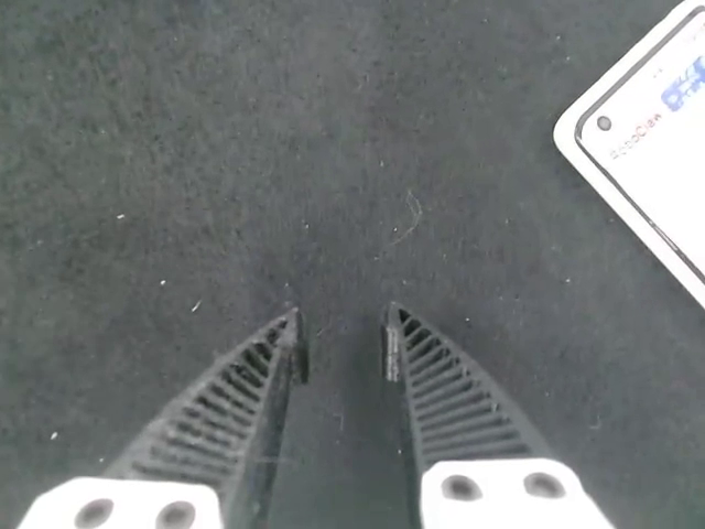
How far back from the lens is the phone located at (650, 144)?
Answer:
About 15.4 cm
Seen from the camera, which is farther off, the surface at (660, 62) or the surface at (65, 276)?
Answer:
The surface at (660, 62)
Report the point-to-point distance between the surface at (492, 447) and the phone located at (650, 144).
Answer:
About 11.6 cm
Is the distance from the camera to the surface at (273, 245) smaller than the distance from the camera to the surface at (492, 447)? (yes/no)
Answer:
No
